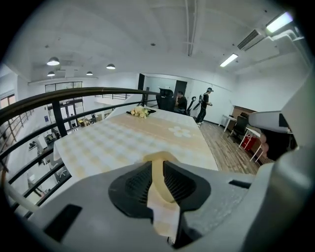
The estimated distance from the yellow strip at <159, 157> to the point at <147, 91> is 1.57 metres.
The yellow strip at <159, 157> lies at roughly 0.30 metres from the camera.
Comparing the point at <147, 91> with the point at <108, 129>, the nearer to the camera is the point at <108, 129>.
